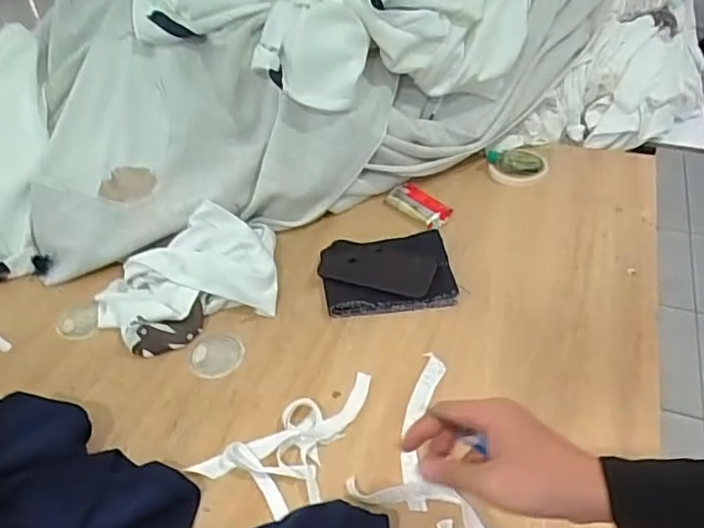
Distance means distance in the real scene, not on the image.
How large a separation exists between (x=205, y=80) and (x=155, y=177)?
0.535ft

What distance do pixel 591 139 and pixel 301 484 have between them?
76.6cm

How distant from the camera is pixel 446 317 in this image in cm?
75.2

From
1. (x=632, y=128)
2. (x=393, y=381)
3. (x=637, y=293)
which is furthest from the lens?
(x=632, y=128)

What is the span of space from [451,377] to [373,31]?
527mm

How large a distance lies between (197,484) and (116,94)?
0.601 m

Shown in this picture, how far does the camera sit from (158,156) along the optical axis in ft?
2.838

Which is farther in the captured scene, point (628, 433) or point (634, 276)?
point (634, 276)

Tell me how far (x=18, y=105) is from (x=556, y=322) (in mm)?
884

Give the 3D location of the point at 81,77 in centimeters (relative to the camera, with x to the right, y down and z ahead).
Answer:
(-41.9, -28.9, 92.2)

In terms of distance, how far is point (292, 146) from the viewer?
2.842ft

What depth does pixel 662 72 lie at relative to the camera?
101.8 cm

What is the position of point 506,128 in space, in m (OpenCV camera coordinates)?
(0.259, -0.228, 0.993)

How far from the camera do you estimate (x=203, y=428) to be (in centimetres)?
65.2

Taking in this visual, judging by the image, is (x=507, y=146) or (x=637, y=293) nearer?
(x=637, y=293)

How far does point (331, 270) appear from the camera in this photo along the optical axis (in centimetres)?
80.3

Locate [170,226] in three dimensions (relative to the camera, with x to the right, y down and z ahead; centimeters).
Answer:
(-25.5, -5.2, 83.2)

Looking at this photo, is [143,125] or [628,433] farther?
[143,125]

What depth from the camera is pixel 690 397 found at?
1.584 meters

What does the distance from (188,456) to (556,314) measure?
1.551 ft

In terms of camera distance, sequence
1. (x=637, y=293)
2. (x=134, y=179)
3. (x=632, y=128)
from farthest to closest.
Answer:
(x=632, y=128), (x=134, y=179), (x=637, y=293)

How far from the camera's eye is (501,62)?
40.73 inches

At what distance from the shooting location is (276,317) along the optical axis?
30.23 inches
